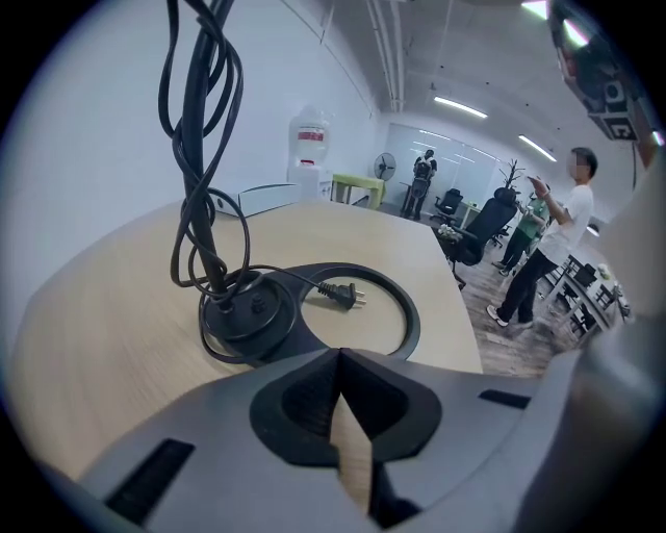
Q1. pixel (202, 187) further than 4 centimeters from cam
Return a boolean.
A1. True

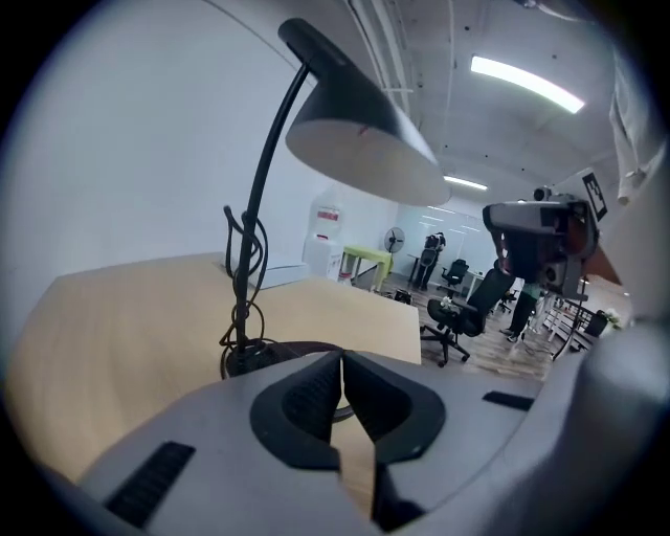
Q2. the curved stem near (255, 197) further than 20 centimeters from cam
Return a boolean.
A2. False

